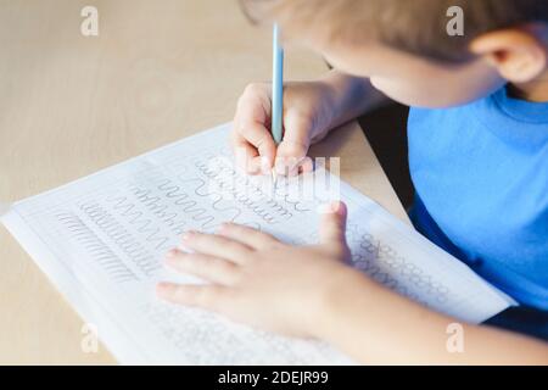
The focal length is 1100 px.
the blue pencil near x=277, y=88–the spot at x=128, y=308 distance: 22.1 centimetres
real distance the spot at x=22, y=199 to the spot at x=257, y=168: 18.6 centimetres
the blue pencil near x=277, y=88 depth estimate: 87.3 centimetres
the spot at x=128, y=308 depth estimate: 76.8 centimetres
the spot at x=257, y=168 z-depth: 88.0 centimetres
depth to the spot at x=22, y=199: 85.4 centimetres
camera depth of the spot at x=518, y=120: 84.2 centimetres
